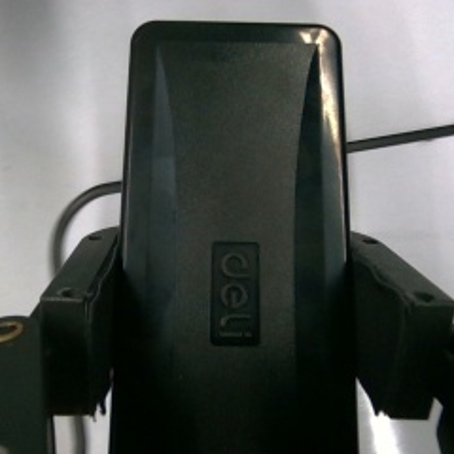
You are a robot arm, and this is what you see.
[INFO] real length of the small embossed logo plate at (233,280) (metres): 0.019
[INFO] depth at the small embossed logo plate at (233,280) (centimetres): 7.7
